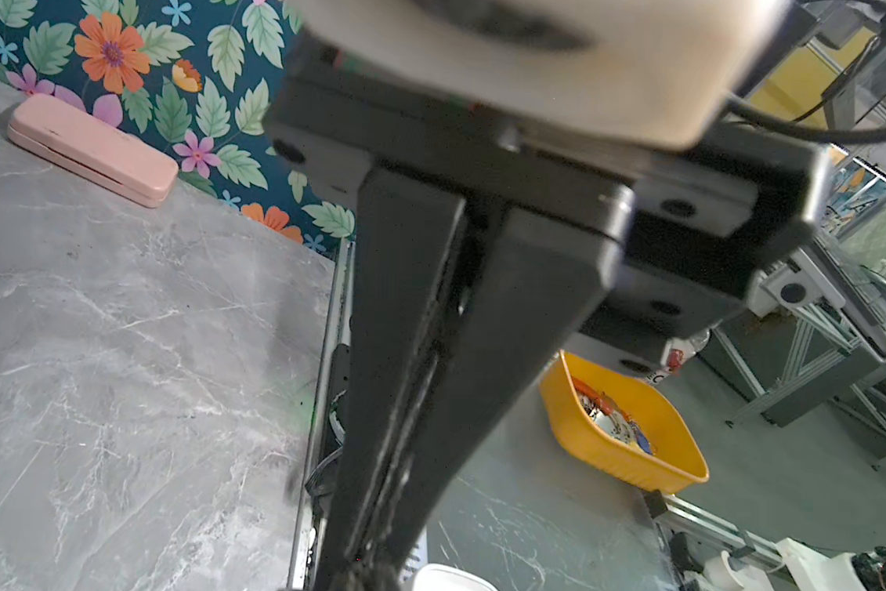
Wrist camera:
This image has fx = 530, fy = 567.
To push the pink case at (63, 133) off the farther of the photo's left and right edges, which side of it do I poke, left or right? left
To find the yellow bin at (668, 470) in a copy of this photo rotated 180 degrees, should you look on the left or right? left
